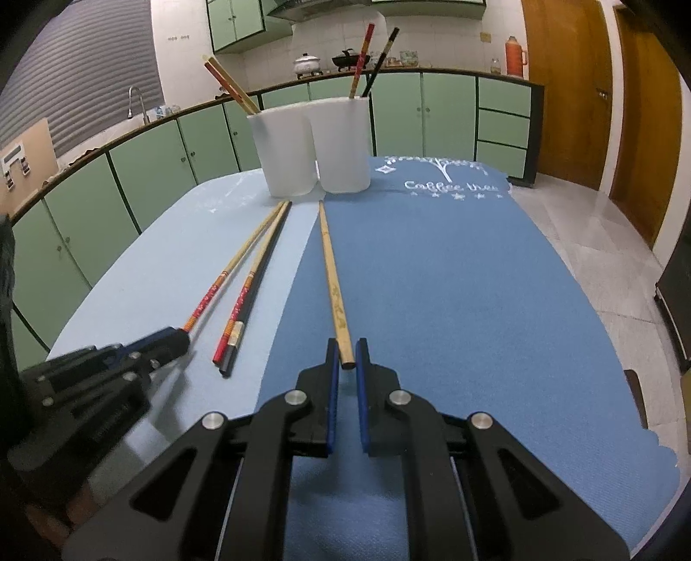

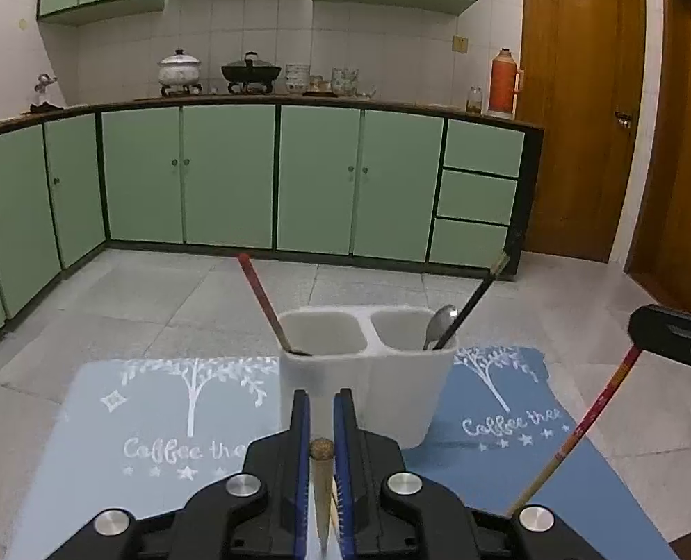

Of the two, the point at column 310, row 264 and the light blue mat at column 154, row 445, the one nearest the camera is the light blue mat at column 154, row 445.
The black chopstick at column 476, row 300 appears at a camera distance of 34.8 centimeters.
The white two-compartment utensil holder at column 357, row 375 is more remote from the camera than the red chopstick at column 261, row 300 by 5.2 centimeters.
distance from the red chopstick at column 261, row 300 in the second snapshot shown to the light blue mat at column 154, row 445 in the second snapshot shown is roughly 20.2 centimeters
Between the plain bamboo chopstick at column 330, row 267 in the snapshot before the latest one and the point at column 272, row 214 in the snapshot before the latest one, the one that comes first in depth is the plain bamboo chopstick at column 330, row 267 in the snapshot before the latest one.
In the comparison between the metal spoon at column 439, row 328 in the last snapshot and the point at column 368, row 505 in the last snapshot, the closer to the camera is the point at column 368, row 505 in the last snapshot.
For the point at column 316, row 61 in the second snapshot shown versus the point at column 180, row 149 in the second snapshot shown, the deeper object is the point at column 316, row 61 in the second snapshot shown.
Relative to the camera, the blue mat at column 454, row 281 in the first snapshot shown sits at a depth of 18.8 centimeters.
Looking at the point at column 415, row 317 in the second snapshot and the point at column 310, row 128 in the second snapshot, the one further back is the point at column 310, row 128 in the second snapshot.
